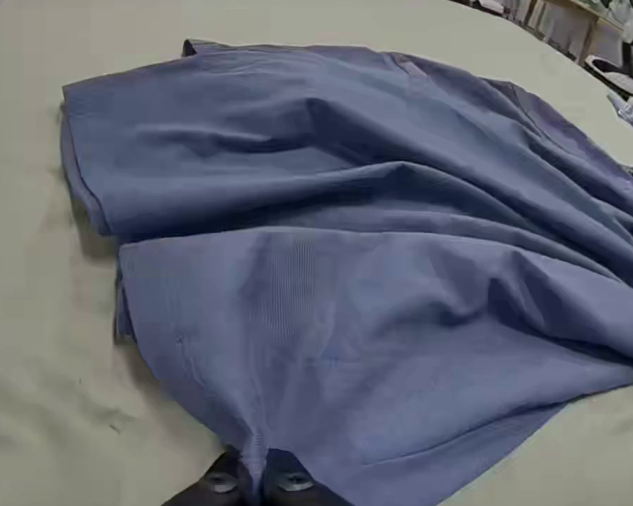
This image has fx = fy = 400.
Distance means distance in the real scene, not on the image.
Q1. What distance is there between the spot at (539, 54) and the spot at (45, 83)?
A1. 38.0 inches

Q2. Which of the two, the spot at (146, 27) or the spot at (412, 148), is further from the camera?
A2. the spot at (146, 27)

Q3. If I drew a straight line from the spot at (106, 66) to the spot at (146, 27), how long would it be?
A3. 5.5 inches

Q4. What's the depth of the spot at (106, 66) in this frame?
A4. 12.5 inches

